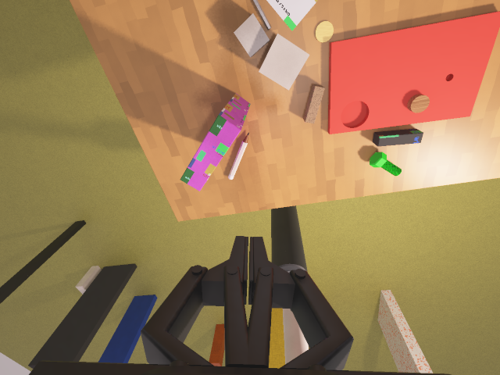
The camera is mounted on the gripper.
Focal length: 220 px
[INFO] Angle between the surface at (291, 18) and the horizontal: 0 deg
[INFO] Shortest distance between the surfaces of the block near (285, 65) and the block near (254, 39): 0.6 cm
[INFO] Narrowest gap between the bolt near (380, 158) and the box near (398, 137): 1.4 cm
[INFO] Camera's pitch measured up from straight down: 31 deg
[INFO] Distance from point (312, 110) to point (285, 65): 8.3 cm
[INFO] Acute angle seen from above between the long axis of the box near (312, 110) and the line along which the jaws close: 84 deg
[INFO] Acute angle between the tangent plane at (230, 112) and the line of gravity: 0 deg
